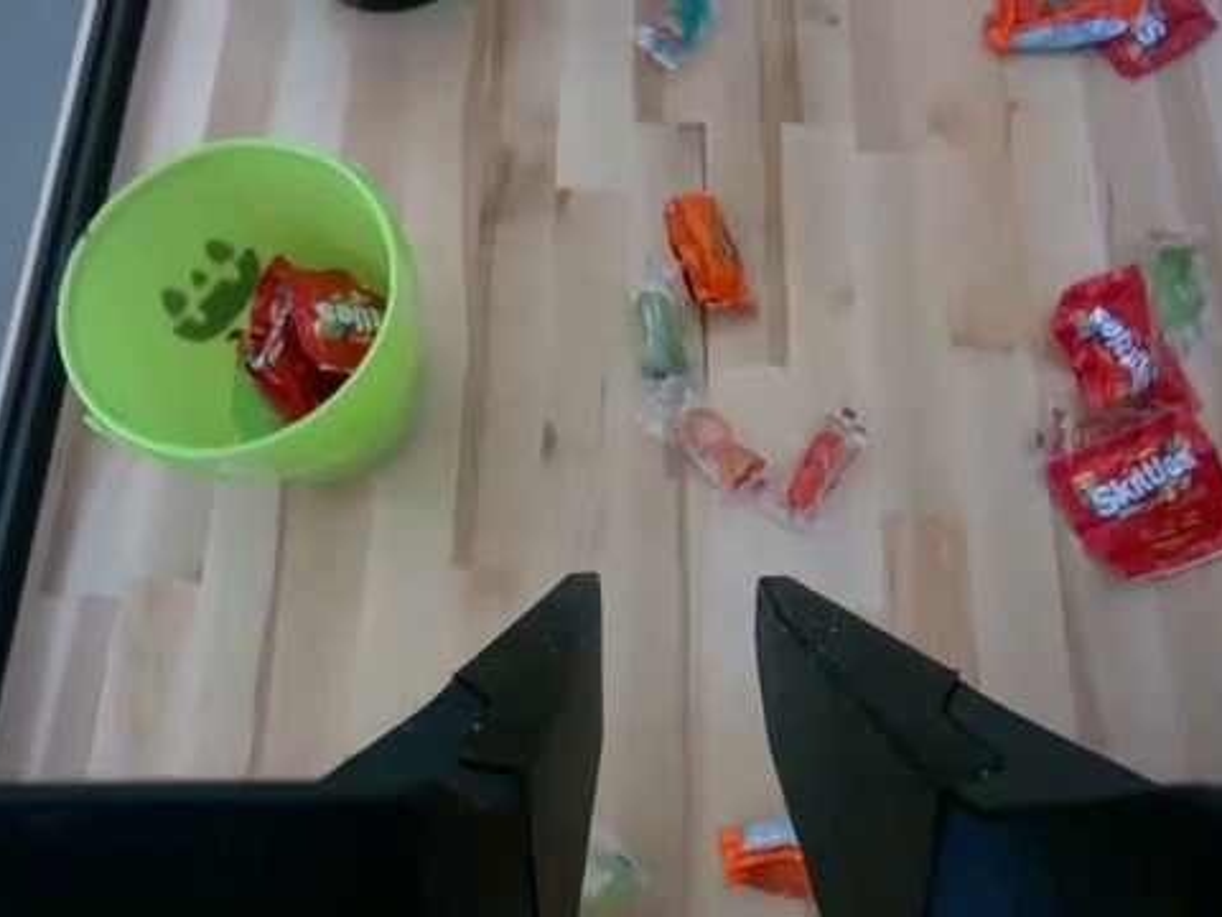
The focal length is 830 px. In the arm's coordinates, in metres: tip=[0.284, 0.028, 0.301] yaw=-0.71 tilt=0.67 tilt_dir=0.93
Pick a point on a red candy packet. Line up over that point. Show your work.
Red candy packet: pixel (1123, 365)
Going straight down, the gripper lands at: (666, 703)
Offset right in the picture ≈ 0.239 m
Offset up in the picture ≈ 0.164 m
Picture right, in the arm's axes = (cos(yaw), sin(yaw)) = (cos(-0.71), sin(-0.71)) = (0.758, -0.652)
Picture up, in the arm's axes = (-sin(yaw), cos(yaw)) = (0.652, 0.758)
Move = offset right × picture right + offset up × picture up = 0.239 × (0.758, -0.652) + 0.164 × (0.652, 0.758) = (0.288, -0.032) m
Goal = tip + move = (0.284, 0.028) + (0.288, -0.032) = (0.572, -0.004) m
Distance to move = √(0.288² + (-0.032)²) = 0.290 m
Already lined up (within 0.02 m)? 0.290 ≥ 0.02, so no
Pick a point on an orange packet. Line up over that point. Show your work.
Orange packet: pixel (698, 233)
Going straight down, the gripper lands at: (666, 703)
Offset right in the picture ≈ 0.023 m
Offset up in the picture ≈ 0.246 m
Picture right, in the arm's axes = (cos(yaw), sin(yaw)) = (cos(-0.71), sin(-0.71)) = (0.758, -0.652)
Picture up, in the arm's axes = (-sin(yaw), cos(yaw)) = (0.652, 0.758)
Move = offset right × picture right + offset up × picture up = 0.023 × (0.758, -0.652) + 0.246 × (0.652, 0.758) = (0.178, 0.171) m
Goal = tip + move = (0.284, 0.028) + (0.178, 0.171) = (0.462, 0.199) m
Distance to move = √(0.178² + 0.171²) = 0.247 m
Already lined up (within 0.02 m)? 0.247 ≥ 0.02, so no
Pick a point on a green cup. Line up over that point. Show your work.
Green cup: pixel (253, 202)
Going straight down, the gripper lands at: (666, 703)
Offset right in the picture ≈ -0.193 m
Offset up in the picture ≈ 0.227 m
Picture right, in the arm's axes = (cos(yaw), sin(yaw)) = (cos(-0.71), sin(-0.71)) = (0.758, -0.652)
Picture up, in the arm's axes = (-sin(yaw), cos(yaw)) = (0.652, 0.758)
Move = offset right × picture right + offset up × picture up = -0.193 × (0.758, -0.652) + 0.227 × (0.652, 0.758) = (0.002, 0.298) m
Goal = tip + move = (0.284, 0.028) + (0.002, 0.298) = (0.286, 0.326) m
Distance to move = √(0.002² + 0.298²) = 0.298 m
Already lined up (within 0.02 m)? 0.298 ≥ 0.02, so no
